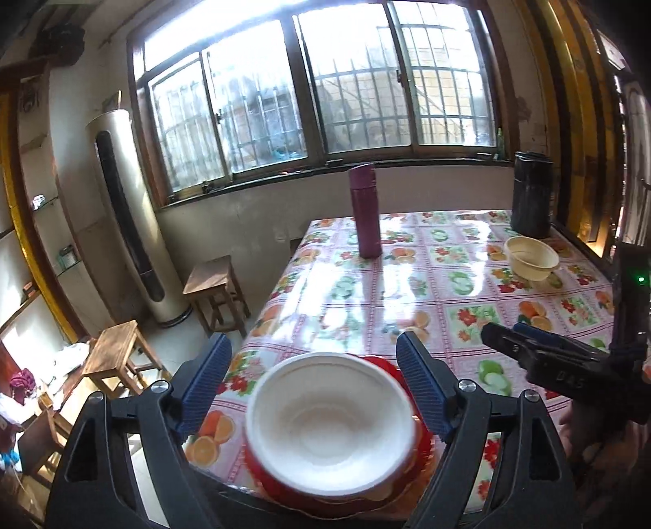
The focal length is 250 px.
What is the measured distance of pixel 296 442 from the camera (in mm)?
209

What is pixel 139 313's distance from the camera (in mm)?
1778

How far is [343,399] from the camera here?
251 mm

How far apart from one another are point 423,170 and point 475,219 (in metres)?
0.68

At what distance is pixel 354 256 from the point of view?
61.8 cm

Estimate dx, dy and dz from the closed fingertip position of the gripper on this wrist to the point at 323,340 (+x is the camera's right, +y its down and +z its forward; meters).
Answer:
(0.017, 0.083, 0.262)

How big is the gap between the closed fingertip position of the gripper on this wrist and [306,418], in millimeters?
168

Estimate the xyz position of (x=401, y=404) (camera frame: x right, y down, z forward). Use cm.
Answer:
(8.7, 13.5, 21.0)

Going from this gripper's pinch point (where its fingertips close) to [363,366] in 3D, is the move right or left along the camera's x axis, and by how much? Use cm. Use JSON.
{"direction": "right", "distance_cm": 5.2}

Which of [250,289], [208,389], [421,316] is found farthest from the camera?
[250,289]

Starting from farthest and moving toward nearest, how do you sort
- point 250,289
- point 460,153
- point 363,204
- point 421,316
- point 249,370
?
point 250,289, point 460,153, point 363,204, point 421,316, point 249,370

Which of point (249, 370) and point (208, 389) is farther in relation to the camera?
point (249, 370)

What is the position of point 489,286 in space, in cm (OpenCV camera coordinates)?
(34.8, 3.9, 40.6)

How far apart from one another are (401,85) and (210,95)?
123.6 centimetres

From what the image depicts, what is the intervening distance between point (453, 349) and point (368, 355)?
129 millimetres

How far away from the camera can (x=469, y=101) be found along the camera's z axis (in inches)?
45.66

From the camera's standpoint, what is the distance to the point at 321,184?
1.41 m

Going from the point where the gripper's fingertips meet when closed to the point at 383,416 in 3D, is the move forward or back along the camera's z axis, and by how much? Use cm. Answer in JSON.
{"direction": "forward", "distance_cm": 9.0}

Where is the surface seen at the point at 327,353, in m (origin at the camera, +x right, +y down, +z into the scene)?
(0.015, 0.088, 0.247)

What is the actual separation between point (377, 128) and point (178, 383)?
169.5 centimetres

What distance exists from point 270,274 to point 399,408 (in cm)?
161.9

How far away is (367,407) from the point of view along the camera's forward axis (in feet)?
0.79

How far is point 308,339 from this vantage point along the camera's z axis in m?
0.40

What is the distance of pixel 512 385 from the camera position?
0.22 metres

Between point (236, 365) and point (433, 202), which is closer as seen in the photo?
point (236, 365)

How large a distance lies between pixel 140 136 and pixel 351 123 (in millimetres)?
1611

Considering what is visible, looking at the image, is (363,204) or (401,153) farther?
(401,153)
